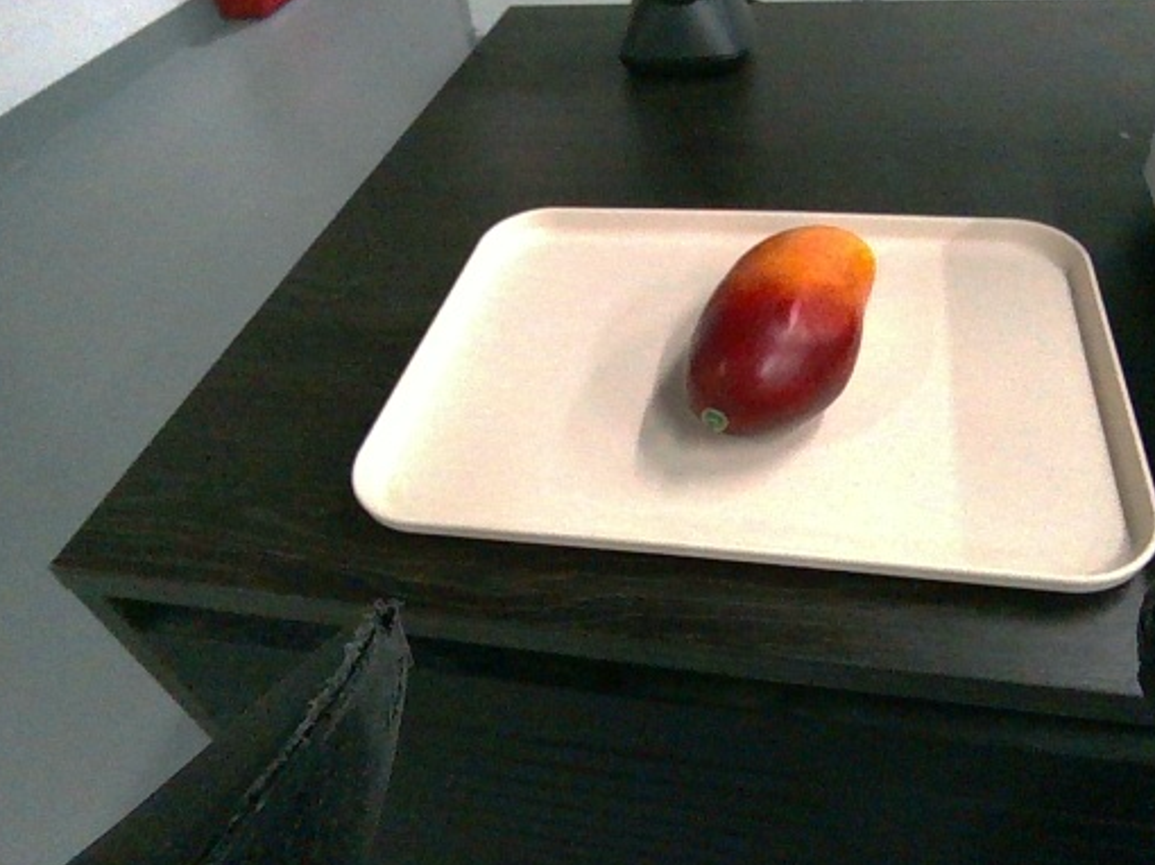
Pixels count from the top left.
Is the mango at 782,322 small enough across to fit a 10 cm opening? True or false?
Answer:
true
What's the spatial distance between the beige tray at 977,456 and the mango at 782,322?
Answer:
Straight line: 9.5 cm.
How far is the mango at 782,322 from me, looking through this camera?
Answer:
34.6 cm or so.
